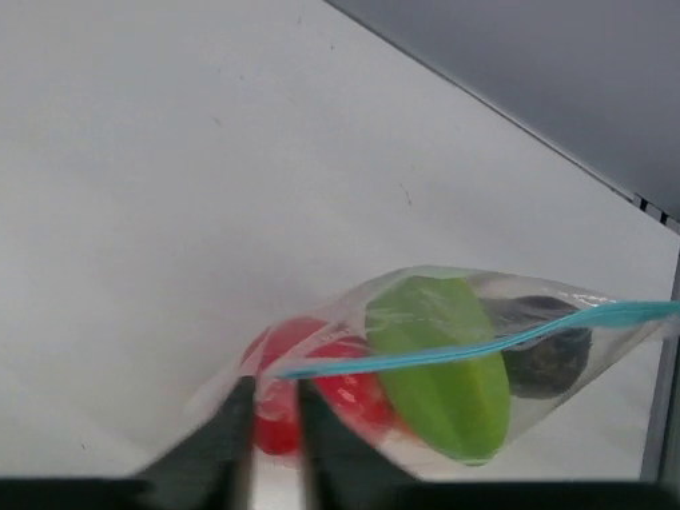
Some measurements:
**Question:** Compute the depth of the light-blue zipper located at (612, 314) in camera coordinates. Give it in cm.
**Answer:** about 21.3 cm

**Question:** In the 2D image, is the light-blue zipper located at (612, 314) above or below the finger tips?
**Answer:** above

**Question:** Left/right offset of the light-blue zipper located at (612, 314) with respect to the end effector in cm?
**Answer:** 13.6 cm right

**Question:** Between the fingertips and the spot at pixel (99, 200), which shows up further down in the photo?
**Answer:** the fingertips

